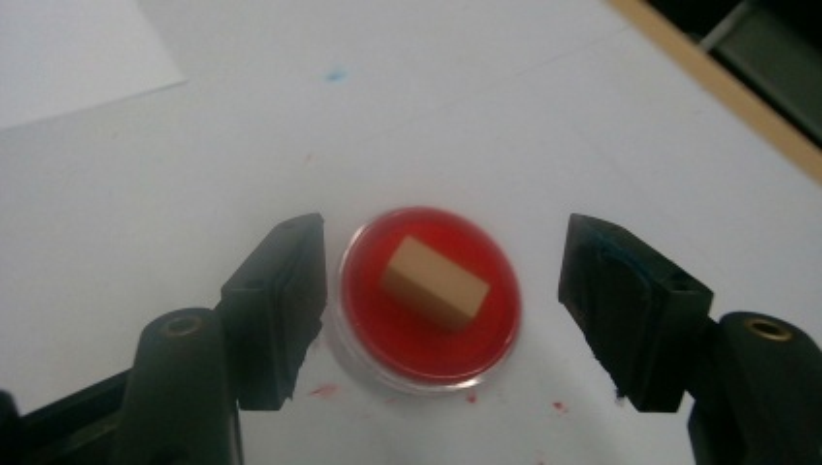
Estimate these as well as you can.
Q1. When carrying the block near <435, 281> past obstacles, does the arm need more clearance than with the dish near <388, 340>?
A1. no

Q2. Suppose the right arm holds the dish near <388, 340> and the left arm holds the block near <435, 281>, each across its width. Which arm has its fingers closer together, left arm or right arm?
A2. left arm

